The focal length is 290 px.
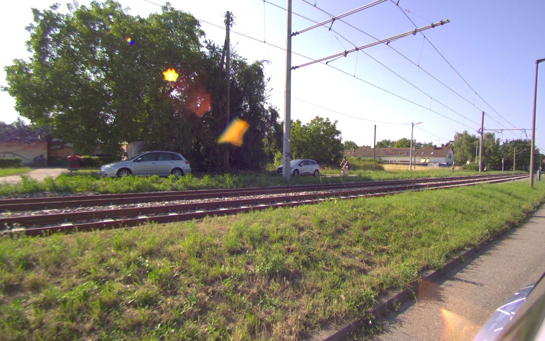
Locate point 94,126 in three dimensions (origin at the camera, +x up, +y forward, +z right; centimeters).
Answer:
(297, 2029, -1240)

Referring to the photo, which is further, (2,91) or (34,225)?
(2,91)

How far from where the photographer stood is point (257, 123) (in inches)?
933

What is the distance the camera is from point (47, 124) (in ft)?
85.4

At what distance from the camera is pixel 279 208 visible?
662cm

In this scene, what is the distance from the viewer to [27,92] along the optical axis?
17679 mm

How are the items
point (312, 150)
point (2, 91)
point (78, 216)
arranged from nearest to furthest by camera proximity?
point (78, 216) < point (2, 91) < point (312, 150)

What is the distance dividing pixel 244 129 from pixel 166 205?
54.4 feet

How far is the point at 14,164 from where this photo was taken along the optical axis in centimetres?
2896

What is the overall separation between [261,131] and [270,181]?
34.1 feet

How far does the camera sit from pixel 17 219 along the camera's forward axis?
491cm

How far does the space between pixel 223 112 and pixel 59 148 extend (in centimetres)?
2957

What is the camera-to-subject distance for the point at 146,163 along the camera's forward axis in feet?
50.5

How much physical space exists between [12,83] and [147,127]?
8905 mm

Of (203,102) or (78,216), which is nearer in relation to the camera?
(78,216)

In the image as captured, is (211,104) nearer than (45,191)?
No

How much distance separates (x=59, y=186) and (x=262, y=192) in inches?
246

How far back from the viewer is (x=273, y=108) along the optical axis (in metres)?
24.8

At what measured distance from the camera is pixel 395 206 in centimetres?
670

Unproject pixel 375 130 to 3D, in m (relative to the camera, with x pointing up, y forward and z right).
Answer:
(8.26, 62.36, 22.07)

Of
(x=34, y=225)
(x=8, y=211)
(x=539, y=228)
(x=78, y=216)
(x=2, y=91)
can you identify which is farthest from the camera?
(x=2, y=91)

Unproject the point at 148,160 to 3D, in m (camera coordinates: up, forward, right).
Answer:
(0.55, 16.93, -7.19)

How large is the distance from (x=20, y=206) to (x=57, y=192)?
2.58 m
